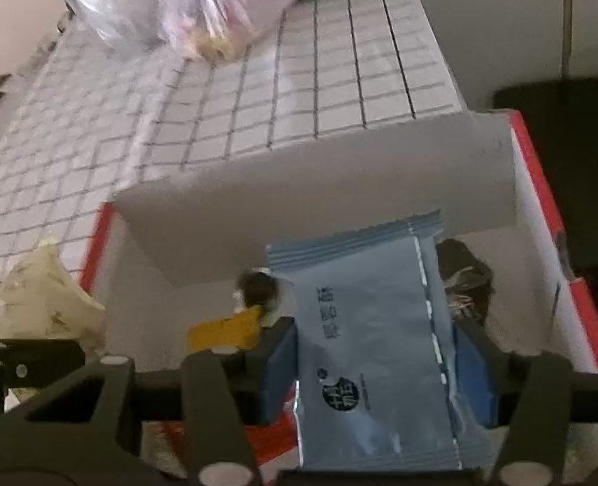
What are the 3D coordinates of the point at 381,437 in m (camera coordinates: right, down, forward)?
(0.019, 0.048, 0.118)

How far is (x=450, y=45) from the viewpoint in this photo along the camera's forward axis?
829 mm

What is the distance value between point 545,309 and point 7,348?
0.278 m

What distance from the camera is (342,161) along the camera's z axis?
310 mm

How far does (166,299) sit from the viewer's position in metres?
0.394

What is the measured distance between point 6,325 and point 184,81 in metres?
0.517

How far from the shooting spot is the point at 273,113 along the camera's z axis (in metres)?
0.525

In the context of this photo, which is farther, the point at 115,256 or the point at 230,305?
the point at 230,305

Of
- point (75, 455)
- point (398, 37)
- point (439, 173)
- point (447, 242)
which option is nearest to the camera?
point (75, 455)

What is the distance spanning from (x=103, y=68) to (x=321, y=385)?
2.562 ft

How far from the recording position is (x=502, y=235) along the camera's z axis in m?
0.342

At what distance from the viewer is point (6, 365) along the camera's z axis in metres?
0.150

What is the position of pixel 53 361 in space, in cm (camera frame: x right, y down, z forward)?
(-9.4, 4.5, 17.4)

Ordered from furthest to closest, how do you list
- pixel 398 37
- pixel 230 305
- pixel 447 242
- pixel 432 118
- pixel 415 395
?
pixel 398 37 > pixel 230 305 > pixel 447 242 > pixel 432 118 > pixel 415 395

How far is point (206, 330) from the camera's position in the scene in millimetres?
365

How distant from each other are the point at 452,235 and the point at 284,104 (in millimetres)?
259

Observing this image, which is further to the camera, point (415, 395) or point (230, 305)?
point (230, 305)

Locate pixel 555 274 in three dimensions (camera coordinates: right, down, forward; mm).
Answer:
(126, 17, 230)

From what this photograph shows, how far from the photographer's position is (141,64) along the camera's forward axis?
71.8cm

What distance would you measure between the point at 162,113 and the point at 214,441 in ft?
1.869

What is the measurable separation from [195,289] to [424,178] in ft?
0.665

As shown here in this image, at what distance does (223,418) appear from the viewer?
0.075 metres

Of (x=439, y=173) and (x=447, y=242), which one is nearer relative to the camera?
(x=439, y=173)
